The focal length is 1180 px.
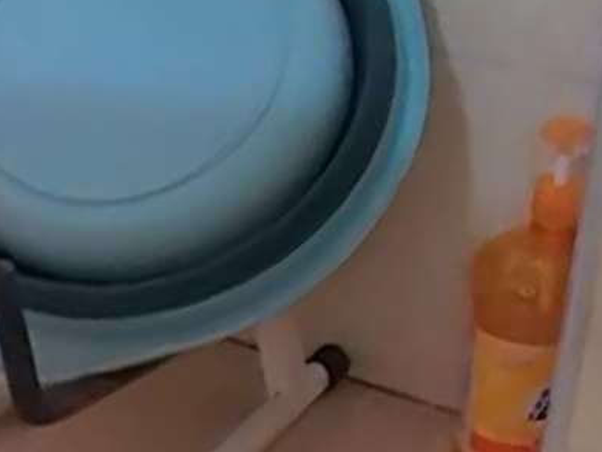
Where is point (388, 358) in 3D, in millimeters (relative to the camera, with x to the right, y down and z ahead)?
(69, 105, 931)

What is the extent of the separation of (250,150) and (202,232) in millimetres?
60

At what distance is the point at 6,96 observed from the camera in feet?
2.510

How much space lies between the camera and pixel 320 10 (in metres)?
0.761

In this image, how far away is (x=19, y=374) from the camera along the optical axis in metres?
0.670

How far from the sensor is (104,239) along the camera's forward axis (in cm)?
72.8

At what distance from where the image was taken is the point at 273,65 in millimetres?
753

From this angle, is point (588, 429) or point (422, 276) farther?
point (422, 276)

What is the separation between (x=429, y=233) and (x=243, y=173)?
20.4cm

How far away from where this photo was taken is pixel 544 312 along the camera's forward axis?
778 millimetres

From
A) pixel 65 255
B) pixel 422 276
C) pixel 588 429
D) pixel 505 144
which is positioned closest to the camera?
pixel 588 429

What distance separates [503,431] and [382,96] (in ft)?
0.793

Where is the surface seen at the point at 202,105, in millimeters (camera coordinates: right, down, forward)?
(-62, -77, 755)

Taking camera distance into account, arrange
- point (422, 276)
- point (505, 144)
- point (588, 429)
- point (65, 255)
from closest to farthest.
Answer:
point (588, 429)
point (65, 255)
point (505, 144)
point (422, 276)

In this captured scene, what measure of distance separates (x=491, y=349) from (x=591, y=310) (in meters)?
0.162

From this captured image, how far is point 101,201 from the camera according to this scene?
0.739 metres

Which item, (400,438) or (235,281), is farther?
(400,438)

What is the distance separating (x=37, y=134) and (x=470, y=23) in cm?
30.3

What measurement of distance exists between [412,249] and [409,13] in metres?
0.204

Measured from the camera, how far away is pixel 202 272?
0.711 meters

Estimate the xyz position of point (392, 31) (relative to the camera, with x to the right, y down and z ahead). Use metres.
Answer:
(0.058, -0.124, 0.749)

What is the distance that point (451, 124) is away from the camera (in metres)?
0.847

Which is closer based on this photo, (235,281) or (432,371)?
(235,281)
